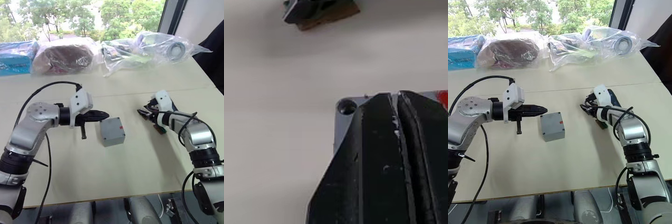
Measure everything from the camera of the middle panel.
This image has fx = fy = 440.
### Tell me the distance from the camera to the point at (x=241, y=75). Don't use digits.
two hundred sixty-seven millimetres

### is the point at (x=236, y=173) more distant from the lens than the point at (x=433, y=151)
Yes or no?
yes

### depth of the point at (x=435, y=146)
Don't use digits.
seventy-two millimetres

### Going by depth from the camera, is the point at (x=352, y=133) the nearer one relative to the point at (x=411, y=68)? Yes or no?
yes

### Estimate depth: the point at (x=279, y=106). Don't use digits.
two hundred forty-nine millimetres

